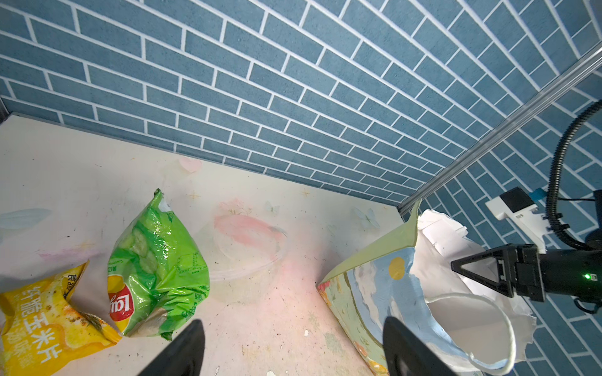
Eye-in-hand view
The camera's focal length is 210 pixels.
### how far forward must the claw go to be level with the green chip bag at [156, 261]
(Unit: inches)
Estimated 5.6 in.

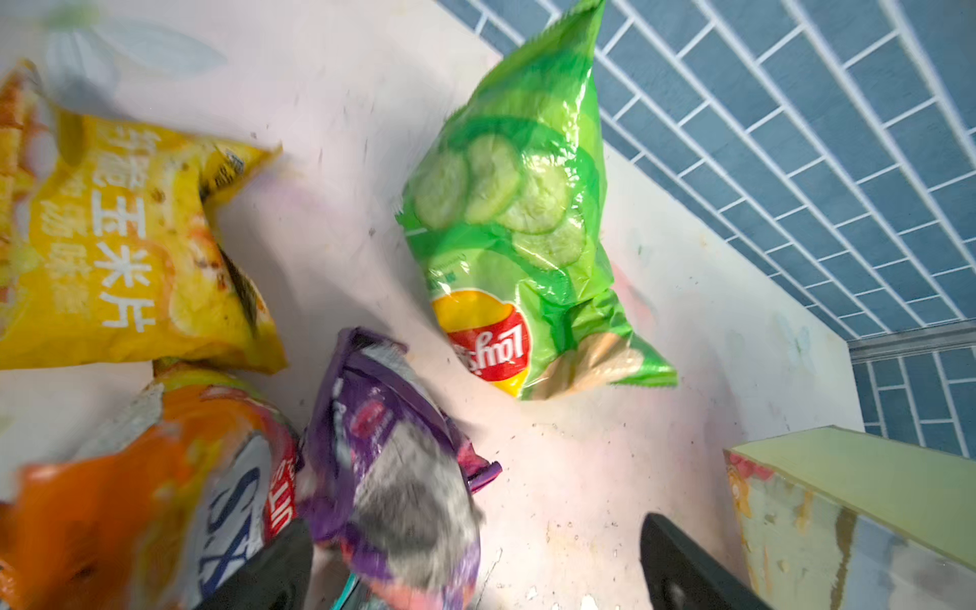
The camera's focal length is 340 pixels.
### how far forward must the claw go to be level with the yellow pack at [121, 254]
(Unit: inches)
Estimated 2.7 in.

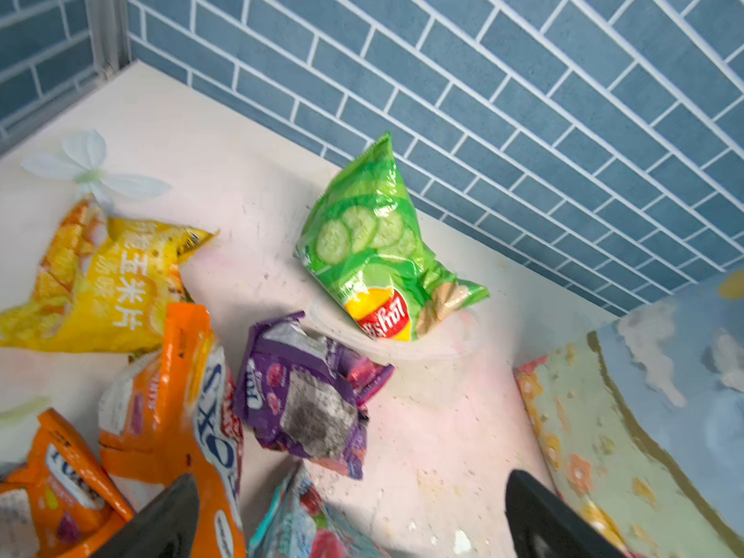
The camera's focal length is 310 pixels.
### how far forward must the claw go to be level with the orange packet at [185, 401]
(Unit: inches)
Estimated 1.7 in.

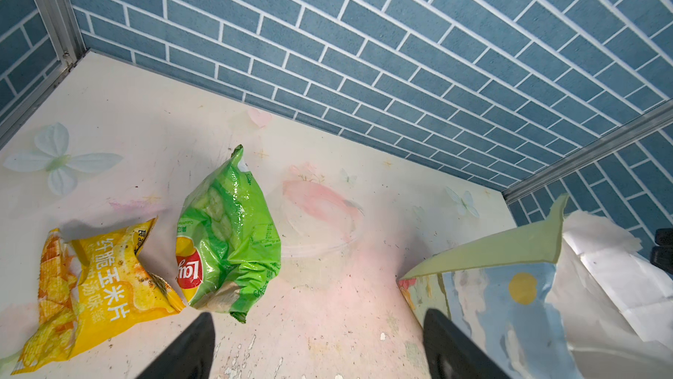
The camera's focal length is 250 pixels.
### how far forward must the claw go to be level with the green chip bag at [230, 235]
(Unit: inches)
Estimated 6.0 in.

